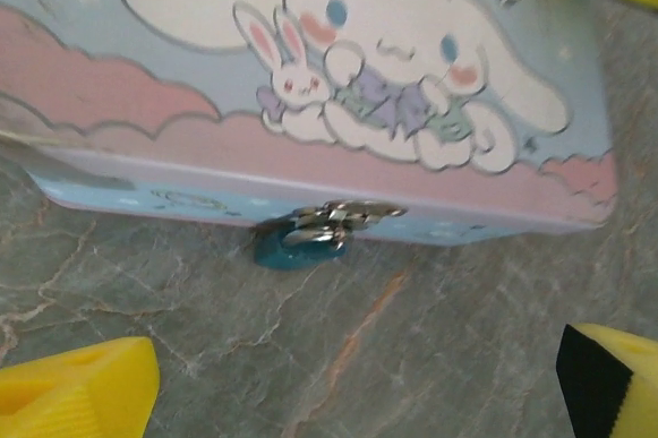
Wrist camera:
To reach the white rabbit at (299, 91), the hand has to go left.
Looking down the gripper's axis, the fingertips are behind the white rabbit at (299, 91) by 0.03 metres.
